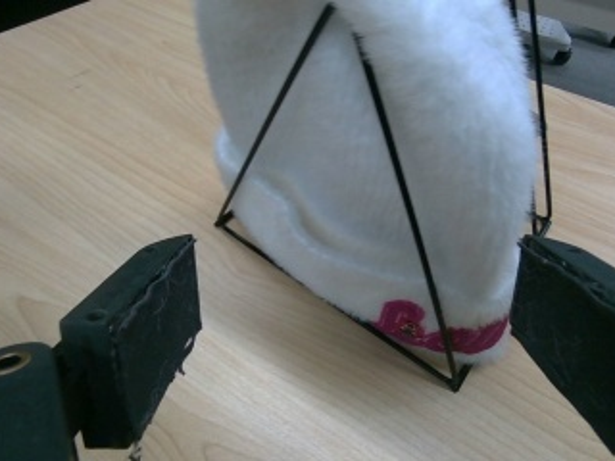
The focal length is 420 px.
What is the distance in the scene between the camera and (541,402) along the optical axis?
22.4 centimetres

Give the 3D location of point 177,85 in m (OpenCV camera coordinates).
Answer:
(-0.131, -0.147, 0.425)

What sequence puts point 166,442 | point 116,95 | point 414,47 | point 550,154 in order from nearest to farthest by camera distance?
point 414,47 < point 166,442 < point 550,154 < point 116,95

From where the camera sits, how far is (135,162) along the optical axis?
1.144ft

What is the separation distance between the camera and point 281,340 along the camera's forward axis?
24.8cm

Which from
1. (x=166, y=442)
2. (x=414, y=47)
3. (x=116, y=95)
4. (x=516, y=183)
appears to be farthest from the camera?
(x=116, y=95)

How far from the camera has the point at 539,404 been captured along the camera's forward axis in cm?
22.3

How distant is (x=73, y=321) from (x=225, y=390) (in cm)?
18.1

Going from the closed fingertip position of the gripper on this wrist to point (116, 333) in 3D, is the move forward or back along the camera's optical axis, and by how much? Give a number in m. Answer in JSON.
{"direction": "back", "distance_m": 0.049}

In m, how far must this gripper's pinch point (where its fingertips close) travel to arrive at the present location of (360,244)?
0.094

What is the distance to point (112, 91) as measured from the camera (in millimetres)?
417

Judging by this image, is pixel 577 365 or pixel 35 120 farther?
pixel 35 120

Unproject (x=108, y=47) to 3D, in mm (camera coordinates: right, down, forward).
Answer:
(-224, -208, 476)

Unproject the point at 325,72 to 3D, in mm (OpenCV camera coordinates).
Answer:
(7, -63, 166)

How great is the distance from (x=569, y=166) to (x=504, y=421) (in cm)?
24.2

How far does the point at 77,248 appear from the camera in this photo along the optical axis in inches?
11.45

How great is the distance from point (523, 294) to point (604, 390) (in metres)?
0.025

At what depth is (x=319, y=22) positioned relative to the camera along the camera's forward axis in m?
0.155

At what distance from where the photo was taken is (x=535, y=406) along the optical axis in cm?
22.3

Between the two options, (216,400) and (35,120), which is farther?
(35,120)

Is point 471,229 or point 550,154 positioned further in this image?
point 550,154

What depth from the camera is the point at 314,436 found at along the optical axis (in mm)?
213

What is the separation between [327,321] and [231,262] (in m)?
0.078

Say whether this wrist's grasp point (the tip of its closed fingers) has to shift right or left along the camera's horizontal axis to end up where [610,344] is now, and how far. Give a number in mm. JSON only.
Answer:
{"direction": "right", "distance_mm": 36}

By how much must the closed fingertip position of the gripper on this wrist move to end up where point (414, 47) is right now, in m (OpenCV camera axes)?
(0.024, -0.069, 0.028)

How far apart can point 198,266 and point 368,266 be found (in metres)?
0.127

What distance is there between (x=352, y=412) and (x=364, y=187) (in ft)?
0.399
